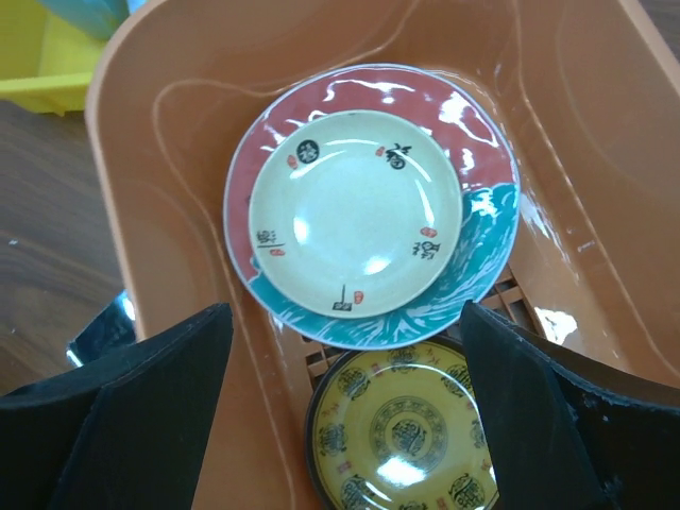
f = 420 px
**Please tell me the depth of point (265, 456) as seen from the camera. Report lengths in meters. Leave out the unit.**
0.260

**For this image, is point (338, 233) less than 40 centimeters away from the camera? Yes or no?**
Yes.

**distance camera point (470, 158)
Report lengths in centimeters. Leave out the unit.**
30.0

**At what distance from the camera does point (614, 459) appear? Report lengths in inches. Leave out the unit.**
2.5

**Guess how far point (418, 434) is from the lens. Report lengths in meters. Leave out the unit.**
0.296

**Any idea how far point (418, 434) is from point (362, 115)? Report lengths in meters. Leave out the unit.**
0.235

